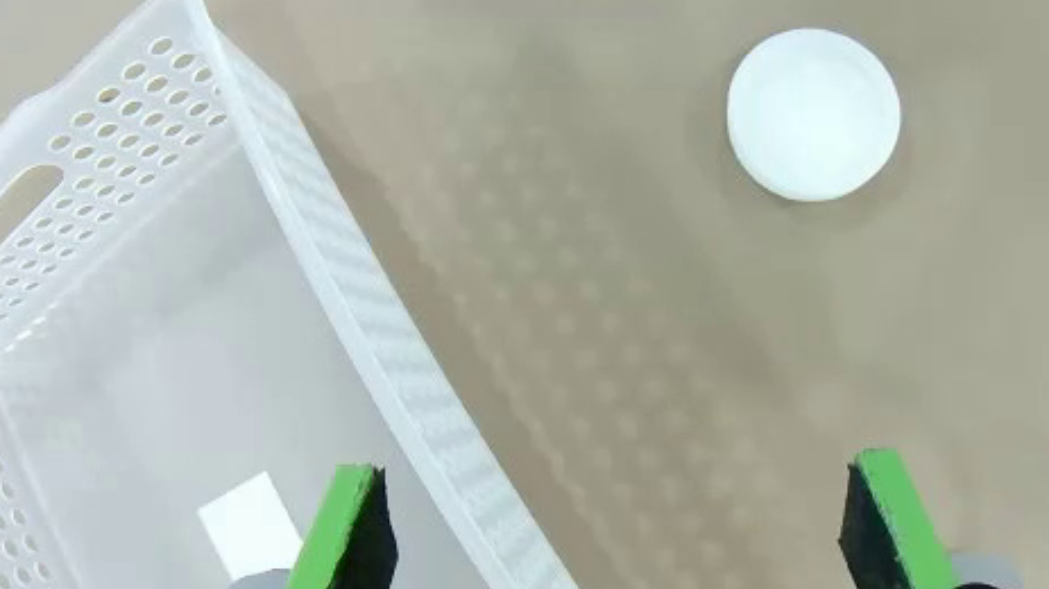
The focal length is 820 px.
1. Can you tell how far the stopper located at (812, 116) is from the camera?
It's 24.7 centimeters away.
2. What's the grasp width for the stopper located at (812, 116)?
Probably around 5.5 centimeters.
